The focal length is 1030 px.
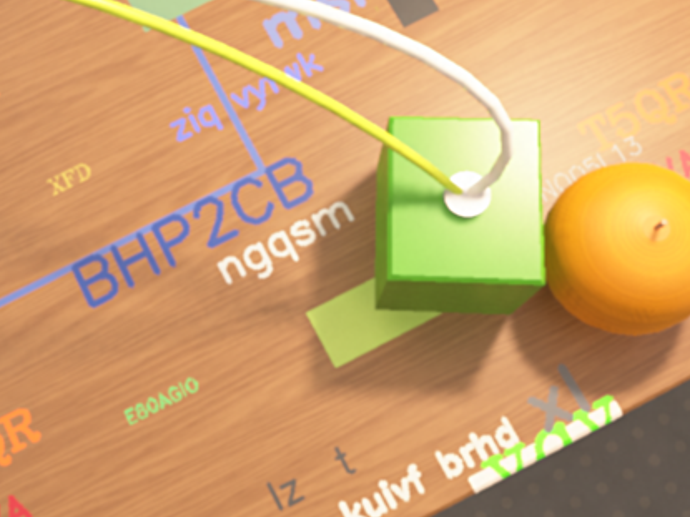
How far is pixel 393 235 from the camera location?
462 millimetres

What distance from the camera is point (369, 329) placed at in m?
0.530

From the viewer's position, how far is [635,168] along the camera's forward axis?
19.26 inches

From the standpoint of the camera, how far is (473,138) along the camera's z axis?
474 mm

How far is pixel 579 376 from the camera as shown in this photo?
53.0cm

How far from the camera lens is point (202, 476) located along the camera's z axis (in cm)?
50.9

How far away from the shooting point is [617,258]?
47.1 centimetres

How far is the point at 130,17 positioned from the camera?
352mm

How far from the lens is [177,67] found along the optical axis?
0.558 m
